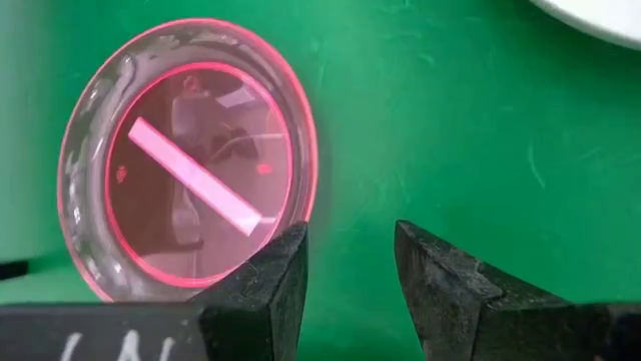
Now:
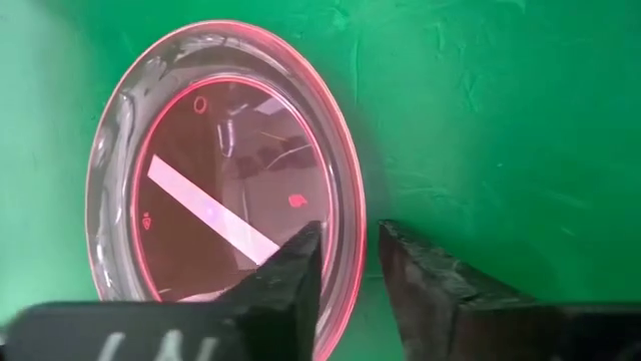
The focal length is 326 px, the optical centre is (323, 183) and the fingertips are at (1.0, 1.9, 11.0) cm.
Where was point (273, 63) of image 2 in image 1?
[264, 65]
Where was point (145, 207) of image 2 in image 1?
[120, 161]
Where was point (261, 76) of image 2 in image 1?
[251, 73]
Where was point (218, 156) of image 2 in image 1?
[199, 128]
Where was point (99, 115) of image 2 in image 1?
[94, 69]
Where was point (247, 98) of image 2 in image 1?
[233, 87]
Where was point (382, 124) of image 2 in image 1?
[334, 126]
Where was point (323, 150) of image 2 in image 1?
[291, 139]
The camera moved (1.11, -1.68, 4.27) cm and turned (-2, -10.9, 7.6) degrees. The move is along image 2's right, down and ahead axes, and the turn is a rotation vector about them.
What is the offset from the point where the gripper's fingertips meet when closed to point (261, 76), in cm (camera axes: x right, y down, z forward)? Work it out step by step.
In image 1: (251, 73)
Lens distortion: small
With the camera's turn undone = (251, 73) rotated by (2, 10.9, -7.6) degrees = (299, 70)
Shift in x = 299 - 261 = 38 px
Pixels from centre = 299 - 323 = -24 px
Depth = (focal length * move right - pixels from centre * move ahead) / shift = (326 * 1.11 - (-24) * 4.27) / 38 = (361.86 - (-102.48)) / 38 = 464.34 / 38 = 12.2 cm
Right of the camera = (x - centre x) * depth / focal length = (261 - 323) * 12.2 / 326 = -2.3 cm
Down from the camera = (y - centre y) * depth / focal length = (76 - 183) * 12.2 / 326 = -4.0 cm
From the fingertips = (right, down, depth) - fingertips = (-2.3, -4.0, 12.2) - (1.0, 1.9, 11.0) = (-3.3, -5.9, 1.2) cm
Is that point where the fingertips would close? no
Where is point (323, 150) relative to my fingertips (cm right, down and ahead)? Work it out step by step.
In image 1: (291, 139)
Lens distortion: small
With the camera's turn undone = (291, 139) rotated by (2, 10.9, -7.6) degrees = (347, 128)
Shift in x = 347 - 323 = 24 px
Pixels from centre = 347 - 323 = 24 px
Depth = (focal length * move right - pixels from centre * move ahead) / shift = (326 * 1.11 - 24 * 4.27) / 24 = (361.86 - 102.48) / 24 = 259.38 / 24 = 10.8 cm
Right of the camera = (x - centre x) * depth / focal length = (323 - 323) * 10.8 / 326 = 0.0 cm
Down from the camera = (y - centre y) * depth / focal length = (150 - 183) * 10.8 / 326 = -1.1 cm
From the fingertips = (right, down, depth) - fingertips = (0.0, -1.1, 10.8) - (1.0, 1.9, 11.0) = (-1.0, -3.0, -0.2) cm
Is that point where the fingertips would close? no
